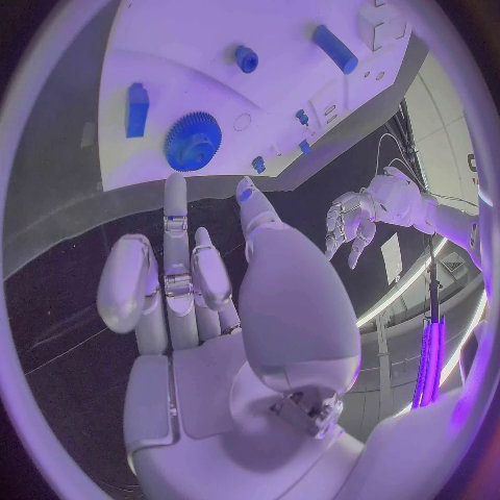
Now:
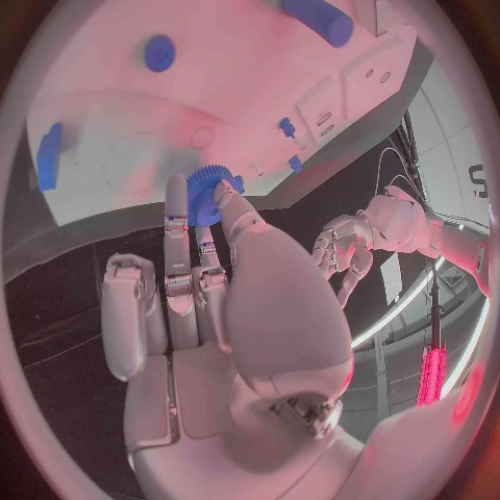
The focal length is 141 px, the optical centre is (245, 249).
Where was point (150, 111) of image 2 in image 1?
[214, 97]
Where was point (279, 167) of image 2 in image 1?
[293, 149]
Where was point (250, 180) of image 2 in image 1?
[269, 160]
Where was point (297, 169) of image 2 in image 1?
[305, 151]
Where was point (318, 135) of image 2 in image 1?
[324, 123]
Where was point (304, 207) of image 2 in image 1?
[308, 190]
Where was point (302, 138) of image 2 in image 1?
[312, 125]
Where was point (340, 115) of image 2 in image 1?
[342, 106]
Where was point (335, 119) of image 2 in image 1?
[339, 110]
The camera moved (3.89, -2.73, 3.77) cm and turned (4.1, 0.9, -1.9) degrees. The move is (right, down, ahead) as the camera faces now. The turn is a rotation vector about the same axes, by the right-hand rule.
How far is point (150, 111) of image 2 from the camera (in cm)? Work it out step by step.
Same point in image 1: (214, 97)
Lens distortion: too large to triangulate
Depth ≈ 6.5 cm
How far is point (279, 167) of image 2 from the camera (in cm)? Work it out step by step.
Same point in image 1: (293, 149)
Lens distortion: too large to triangulate
Depth ≈ 25.5 cm
